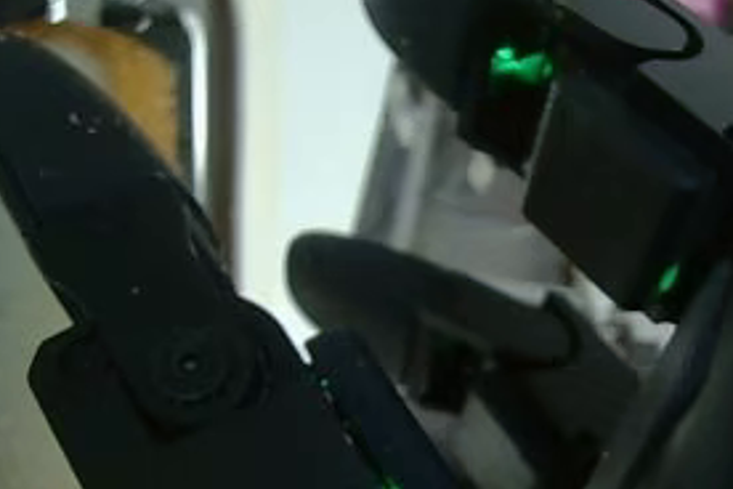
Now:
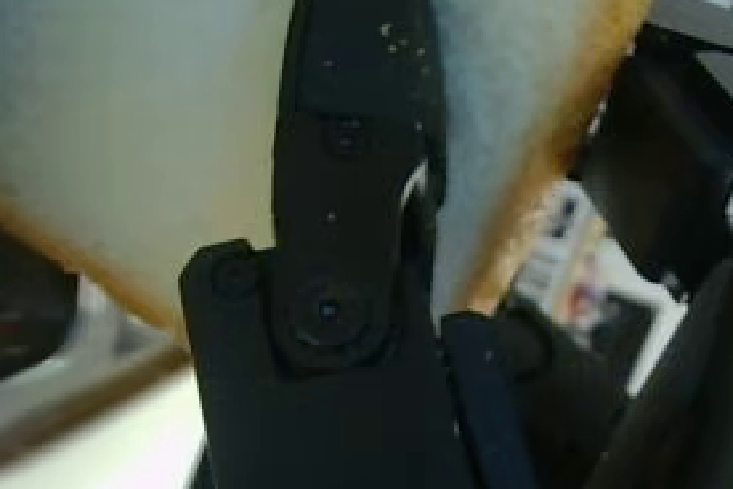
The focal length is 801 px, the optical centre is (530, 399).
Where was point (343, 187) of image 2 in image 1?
moved
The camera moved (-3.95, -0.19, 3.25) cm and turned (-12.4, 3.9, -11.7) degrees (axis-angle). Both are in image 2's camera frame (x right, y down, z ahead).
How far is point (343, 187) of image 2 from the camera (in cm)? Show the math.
In image 1: it moved, so can't triangulate
Estimated depth ≈ 8.0 cm
